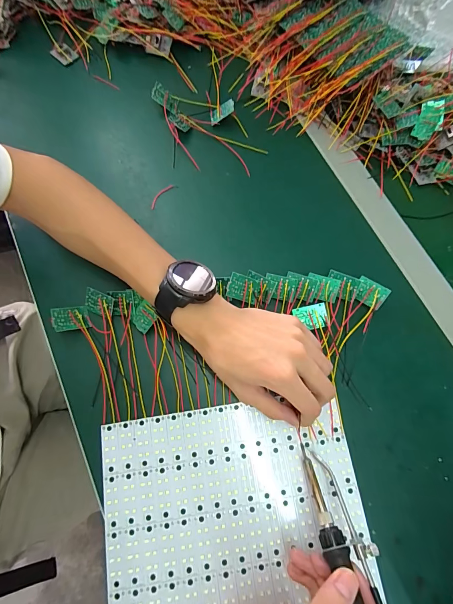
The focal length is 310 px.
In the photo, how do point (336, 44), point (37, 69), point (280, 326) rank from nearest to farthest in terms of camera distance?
point (280, 326)
point (336, 44)
point (37, 69)

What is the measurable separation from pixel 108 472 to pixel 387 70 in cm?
60.5

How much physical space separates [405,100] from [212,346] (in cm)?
41.9

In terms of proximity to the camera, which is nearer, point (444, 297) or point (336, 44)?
point (444, 297)

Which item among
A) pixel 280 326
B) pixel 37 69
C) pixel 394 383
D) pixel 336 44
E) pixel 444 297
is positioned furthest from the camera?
pixel 37 69

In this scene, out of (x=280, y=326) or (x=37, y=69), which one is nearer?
(x=280, y=326)

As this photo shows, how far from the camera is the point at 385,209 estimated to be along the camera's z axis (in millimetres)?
391

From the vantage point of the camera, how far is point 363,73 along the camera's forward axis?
38.9cm

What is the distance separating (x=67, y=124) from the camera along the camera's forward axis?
428 mm

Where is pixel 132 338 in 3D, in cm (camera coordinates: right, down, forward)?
(-10.1, 3.9, 33.2)

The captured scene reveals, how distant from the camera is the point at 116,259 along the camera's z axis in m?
0.29

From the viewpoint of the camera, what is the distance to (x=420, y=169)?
0.41 meters

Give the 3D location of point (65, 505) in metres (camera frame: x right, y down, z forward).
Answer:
(-0.218, 0.277, 0.421)

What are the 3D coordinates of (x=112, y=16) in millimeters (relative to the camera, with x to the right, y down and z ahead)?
(-166, -414, 448)

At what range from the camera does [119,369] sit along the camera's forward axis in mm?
324

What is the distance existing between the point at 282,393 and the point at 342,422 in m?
0.10

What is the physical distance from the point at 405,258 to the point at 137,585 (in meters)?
0.43

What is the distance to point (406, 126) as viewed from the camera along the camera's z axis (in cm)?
40.4

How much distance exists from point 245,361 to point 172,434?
4.53 inches

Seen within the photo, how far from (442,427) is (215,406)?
233mm

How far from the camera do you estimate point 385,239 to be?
15.01 inches

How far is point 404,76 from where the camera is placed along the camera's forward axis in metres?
0.44
